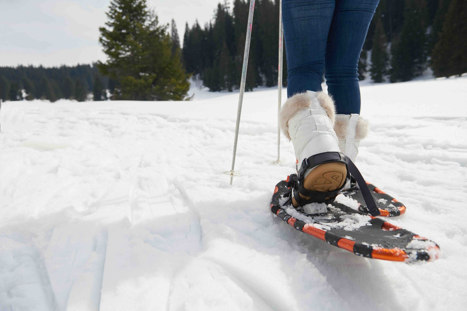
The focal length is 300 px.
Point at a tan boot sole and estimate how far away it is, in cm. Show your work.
Location: (324, 179)
Edges: (291, 199), (345, 167)
Size in the image = √((345 - 291)² + (199 - 167)²) = 63 px
Real size ≈ 14.8 cm
Distance = focal length × real size / size in the image = 300 × 14.8 / 63 = 70.5 cm
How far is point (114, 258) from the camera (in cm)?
66.9
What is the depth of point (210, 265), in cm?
64.2
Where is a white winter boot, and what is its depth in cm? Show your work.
Location: (314, 141)
Edges: (304, 93), (325, 202)
Size in the image = √((325 - 304)² + (202 - 93)²) = 111 px
Real size ≈ 28.8 cm
Distance = focal length × real size / size in the image = 300 × 28.8 / 111 = 77.8 cm
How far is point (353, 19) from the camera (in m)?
0.90
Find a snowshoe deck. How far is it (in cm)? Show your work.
Location: (356, 231)
Edges: (271, 203), (437, 256)
Size in the image = √((437 - 271)² + (256 - 203)²) = 174 px
Real size ≈ 38.3 cm
Distance = focal length × real size / size in the image = 300 × 38.3 / 174 = 66.0 cm
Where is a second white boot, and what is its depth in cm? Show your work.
Location: (350, 133)
Edges: (350, 114), (352, 161)
Size in the image = √((352 - 350)² + (161 - 114)²) = 47 px
Real size ≈ 14.9 cm
Distance = focal length × real size / size in the image = 300 × 14.9 / 47 = 95.1 cm
